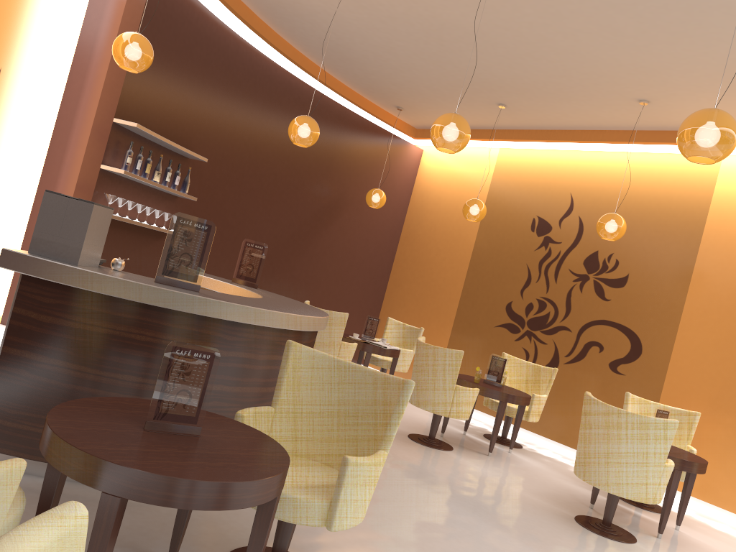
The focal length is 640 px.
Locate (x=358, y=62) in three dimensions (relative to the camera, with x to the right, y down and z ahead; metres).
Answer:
(-0.12, -2.62, 7.84)

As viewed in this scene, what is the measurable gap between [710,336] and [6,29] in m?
7.50

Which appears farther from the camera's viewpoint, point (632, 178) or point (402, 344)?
point (402, 344)

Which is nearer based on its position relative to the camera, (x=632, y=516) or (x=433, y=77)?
(x=632, y=516)

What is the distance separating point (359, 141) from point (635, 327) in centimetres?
467

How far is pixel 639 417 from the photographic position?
4715 millimetres

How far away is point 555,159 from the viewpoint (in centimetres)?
880

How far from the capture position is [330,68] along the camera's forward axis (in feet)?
27.4

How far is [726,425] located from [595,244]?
102 inches

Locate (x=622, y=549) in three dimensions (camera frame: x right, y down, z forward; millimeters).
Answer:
(1868, 2005, 4674)

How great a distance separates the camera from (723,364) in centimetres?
686

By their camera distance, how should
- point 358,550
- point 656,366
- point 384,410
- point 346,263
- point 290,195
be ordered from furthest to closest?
point 346,263 > point 290,195 > point 656,366 > point 358,550 > point 384,410

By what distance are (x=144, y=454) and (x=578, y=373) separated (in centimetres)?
684

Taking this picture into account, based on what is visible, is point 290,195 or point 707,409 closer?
point 707,409

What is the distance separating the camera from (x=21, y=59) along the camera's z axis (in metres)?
5.60

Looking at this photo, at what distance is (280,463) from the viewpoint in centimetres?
233

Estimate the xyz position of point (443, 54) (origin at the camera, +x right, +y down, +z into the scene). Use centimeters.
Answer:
(82, -238, 687)

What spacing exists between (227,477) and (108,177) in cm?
472

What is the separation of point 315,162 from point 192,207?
2.24 meters

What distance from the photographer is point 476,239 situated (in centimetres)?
947

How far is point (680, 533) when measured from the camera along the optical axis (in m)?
5.56

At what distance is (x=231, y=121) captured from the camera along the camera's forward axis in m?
7.58

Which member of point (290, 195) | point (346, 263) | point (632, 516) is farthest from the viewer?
point (346, 263)
